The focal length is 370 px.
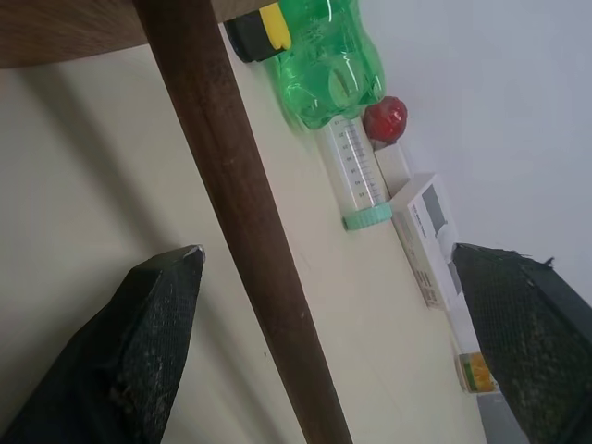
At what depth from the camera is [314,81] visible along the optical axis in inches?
8.21

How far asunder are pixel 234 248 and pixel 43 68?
7.1 centimetres

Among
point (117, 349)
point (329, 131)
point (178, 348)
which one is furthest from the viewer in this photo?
point (329, 131)

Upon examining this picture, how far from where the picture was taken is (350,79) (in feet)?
0.67

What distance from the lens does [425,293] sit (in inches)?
20.28

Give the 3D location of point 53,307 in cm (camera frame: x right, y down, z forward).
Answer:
(-5.2, 1.8, 7.8)

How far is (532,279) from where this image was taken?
0.229ft

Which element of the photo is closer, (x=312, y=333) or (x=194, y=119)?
(x=194, y=119)

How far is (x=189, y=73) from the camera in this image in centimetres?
6.5

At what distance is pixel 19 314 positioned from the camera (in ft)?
0.24

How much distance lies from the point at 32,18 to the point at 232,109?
0.04 metres

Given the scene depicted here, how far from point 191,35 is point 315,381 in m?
0.08

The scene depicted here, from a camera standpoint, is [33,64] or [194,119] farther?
[33,64]

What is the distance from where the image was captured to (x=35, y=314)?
2.93 inches

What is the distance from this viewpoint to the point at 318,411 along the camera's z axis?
95 millimetres

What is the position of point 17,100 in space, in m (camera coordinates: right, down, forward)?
(-0.067, -0.029, 0.086)

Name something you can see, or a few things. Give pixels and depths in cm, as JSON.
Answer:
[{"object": "pole", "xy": [241, 222], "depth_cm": 7.5}]

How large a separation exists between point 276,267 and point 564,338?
0.177ft
